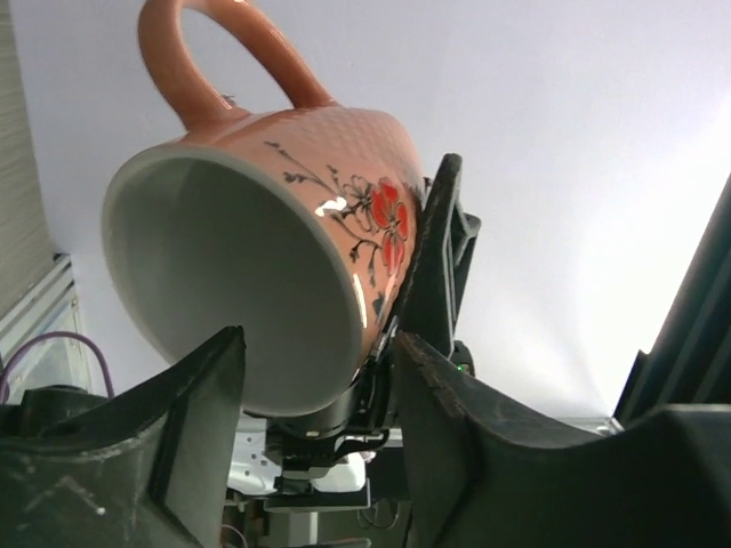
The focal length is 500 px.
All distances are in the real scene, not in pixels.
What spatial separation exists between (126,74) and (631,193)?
69.8cm

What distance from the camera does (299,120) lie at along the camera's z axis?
134 millimetres

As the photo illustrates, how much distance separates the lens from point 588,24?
2.054 ft

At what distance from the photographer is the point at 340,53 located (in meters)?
0.603

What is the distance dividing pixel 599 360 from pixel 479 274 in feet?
0.946

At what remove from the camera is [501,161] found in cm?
69.0

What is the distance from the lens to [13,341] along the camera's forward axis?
1.747ft

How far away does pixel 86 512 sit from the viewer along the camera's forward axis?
52mm

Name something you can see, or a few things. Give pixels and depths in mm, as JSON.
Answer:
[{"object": "handle", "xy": [219, 51], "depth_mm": 580}]

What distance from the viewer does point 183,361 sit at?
10.6 centimetres

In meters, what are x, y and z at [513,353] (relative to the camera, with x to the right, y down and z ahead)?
(0.243, 0.132, 0.839)

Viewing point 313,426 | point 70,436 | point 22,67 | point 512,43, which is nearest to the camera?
point 70,436

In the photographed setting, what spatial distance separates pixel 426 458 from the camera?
0.094 meters

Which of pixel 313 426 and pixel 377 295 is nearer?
pixel 377 295

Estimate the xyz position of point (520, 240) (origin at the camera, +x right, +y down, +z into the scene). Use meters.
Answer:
(0.226, -0.049, 0.746)

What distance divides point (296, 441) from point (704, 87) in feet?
2.305

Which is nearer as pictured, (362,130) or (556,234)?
(362,130)

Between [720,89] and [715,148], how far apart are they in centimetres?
8.1
